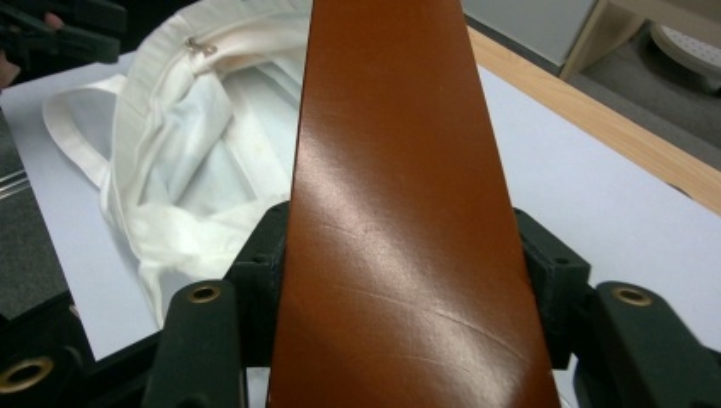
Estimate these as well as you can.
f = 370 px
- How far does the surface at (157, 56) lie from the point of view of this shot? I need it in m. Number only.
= 0.366
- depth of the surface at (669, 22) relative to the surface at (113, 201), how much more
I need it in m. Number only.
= 0.859
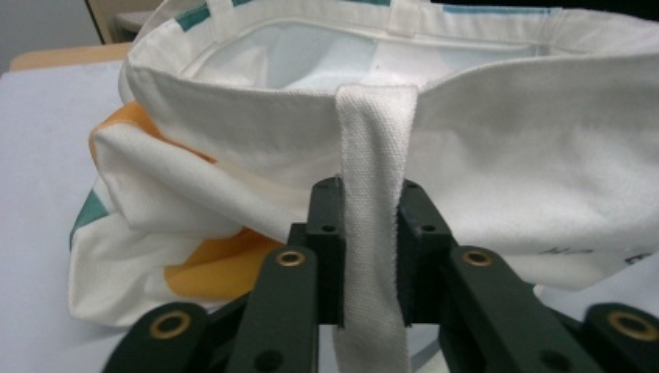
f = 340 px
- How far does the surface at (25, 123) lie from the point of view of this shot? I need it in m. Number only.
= 0.295
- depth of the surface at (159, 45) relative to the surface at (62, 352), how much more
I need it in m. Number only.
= 0.029
